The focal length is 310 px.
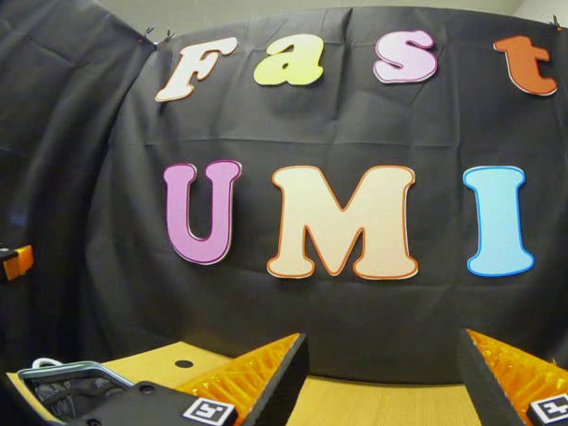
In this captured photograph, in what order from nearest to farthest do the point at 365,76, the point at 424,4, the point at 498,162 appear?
the point at 498,162, the point at 365,76, the point at 424,4

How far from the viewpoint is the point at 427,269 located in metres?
0.302

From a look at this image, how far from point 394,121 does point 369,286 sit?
235mm

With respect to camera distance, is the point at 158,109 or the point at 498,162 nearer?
the point at 498,162

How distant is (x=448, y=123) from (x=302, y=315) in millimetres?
331

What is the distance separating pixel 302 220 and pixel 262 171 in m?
0.091

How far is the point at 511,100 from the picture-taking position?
0.961 feet

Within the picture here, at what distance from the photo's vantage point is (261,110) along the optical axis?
0.409m

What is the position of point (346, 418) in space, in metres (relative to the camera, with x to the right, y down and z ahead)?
(0.045, 0.272, 0.268)

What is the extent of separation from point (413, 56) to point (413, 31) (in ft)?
0.232

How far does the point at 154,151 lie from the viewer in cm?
46.5

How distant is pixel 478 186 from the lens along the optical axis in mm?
294

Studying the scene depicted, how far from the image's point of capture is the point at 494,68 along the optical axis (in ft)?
1.008

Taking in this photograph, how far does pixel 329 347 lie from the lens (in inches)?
13.27

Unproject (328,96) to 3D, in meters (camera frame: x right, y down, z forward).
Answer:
(0.053, -0.180, 0.381)

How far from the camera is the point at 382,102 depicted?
0.356 meters

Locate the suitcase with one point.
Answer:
[72, 382]

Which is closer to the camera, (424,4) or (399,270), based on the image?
(399,270)
